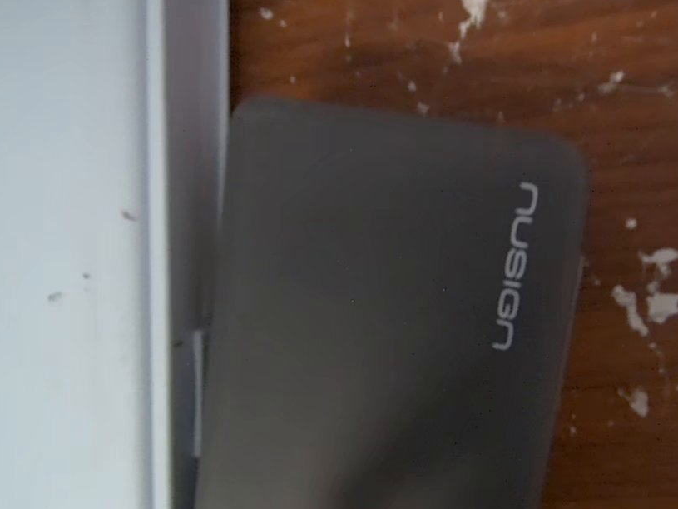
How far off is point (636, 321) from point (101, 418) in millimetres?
118

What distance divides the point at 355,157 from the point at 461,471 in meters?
0.060

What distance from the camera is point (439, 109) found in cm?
13.1

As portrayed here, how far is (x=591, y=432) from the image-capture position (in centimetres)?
11.5

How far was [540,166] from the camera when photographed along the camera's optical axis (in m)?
0.097

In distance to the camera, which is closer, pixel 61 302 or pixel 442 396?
pixel 442 396

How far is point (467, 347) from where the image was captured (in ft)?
0.332

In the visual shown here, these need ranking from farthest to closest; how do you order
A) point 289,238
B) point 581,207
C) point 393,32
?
point 393,32 → point 289,238 → point 581,207

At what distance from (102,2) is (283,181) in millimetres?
49

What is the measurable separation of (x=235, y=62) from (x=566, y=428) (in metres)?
0.115

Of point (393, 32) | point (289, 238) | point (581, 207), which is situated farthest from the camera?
point (393, 32)

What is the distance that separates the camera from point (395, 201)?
107mm

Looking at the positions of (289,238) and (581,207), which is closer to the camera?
(581,207)

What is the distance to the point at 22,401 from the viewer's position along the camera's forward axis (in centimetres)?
13.5

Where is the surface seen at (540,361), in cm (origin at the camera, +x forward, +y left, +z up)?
(9.6, -3.7, -1.8)

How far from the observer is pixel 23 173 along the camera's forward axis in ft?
0.443

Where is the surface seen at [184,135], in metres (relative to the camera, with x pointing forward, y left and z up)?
(0.127, 0.030, 0.022)

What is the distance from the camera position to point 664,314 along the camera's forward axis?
11.0 centimetres

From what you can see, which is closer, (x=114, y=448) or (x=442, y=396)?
(x=442, y=396)

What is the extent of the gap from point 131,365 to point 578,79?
0.364ft

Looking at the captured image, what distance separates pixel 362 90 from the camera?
0.455 ft

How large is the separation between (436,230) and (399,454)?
1.62 inches

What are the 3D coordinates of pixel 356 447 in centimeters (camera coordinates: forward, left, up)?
(11.0, -0.4, -3.6)
